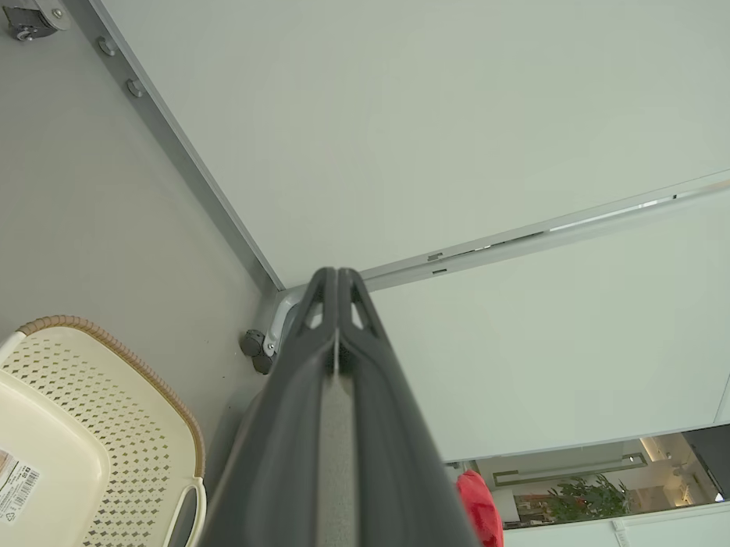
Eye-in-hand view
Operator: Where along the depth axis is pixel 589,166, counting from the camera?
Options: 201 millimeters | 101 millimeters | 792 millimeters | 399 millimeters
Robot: 792 millimeters
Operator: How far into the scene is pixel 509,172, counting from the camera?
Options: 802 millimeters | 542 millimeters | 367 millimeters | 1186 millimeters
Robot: 802 millimeters
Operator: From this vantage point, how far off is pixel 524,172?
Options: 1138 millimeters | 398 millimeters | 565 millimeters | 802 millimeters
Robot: 802 millimeters
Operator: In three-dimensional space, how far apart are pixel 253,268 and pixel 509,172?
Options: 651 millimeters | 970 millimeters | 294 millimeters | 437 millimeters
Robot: 651 millimeters
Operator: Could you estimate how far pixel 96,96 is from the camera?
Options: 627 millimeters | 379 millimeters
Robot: 627 millimeters
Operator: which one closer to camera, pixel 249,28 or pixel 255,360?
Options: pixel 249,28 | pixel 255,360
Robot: pixel 249,28
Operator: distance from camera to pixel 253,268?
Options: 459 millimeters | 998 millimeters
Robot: 998 millimeters
